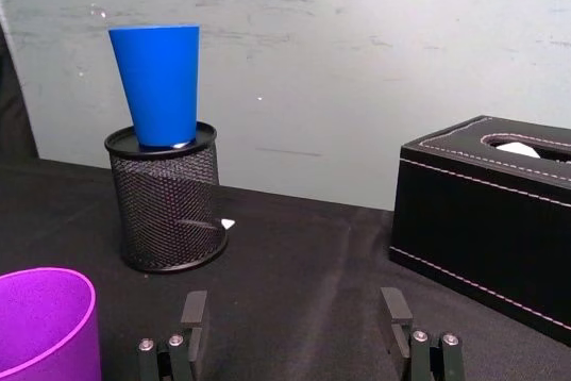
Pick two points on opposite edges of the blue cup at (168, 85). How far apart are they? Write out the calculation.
Real span ≈ 5.1 cm
Opposite edges: (123, 86), (197, 85)
Span in the image = √((197 − 123)² + (86 − 85)²) = 74 px
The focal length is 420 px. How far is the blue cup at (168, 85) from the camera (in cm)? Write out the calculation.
Distance from the camera = focal length × real span ÷ span in the image = 420 × 5.1 ÷ 74 = 28.9 cm
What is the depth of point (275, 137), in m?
0.733
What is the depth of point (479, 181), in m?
0.258
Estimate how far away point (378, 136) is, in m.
0.656
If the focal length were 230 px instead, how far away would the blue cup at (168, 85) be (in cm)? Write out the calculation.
Distance from the camera = focal length × real span ÷ span in the image = 230 × 5.1 ÷ 74 = 15.9 cm
